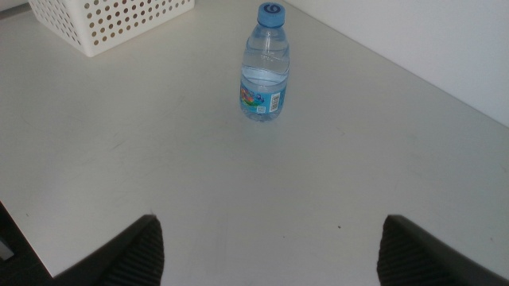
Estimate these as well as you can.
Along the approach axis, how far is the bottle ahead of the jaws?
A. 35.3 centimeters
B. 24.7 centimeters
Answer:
A
